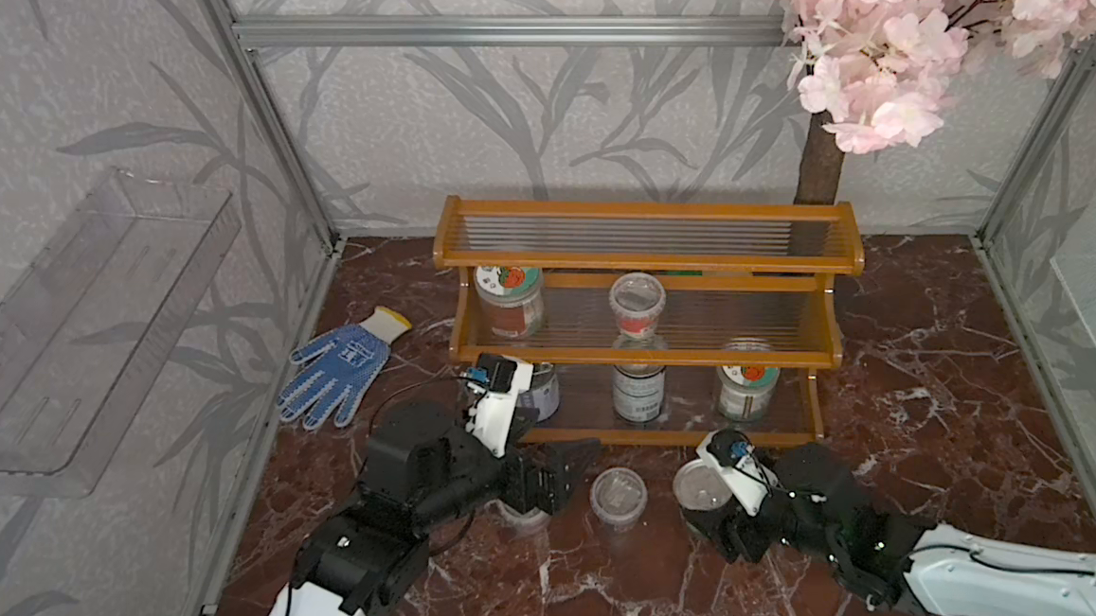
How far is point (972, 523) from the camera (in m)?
0.905
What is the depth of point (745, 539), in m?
0.751
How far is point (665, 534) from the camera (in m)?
0.896
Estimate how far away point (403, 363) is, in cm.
106.5
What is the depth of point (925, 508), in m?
0.916
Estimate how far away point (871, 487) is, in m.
0.939
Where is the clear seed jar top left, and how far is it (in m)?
(501, 526), 0.898 m
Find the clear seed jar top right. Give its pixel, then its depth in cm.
(619, 496), 86.5 cm
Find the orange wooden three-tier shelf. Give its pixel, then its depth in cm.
(637, 323), 87.3 cm
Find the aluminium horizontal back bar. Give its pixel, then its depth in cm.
(260, 32), 95.0 cm
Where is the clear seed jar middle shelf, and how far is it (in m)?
(637, 298), 0.868 m
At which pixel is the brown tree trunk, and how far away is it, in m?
(820, 170), 0.903 m
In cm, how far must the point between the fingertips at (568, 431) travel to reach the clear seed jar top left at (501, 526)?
23.9
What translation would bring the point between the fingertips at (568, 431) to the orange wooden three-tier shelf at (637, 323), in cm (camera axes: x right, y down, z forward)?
7.6, -11.0, 12.8
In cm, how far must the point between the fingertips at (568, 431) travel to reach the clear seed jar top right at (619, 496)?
16.8
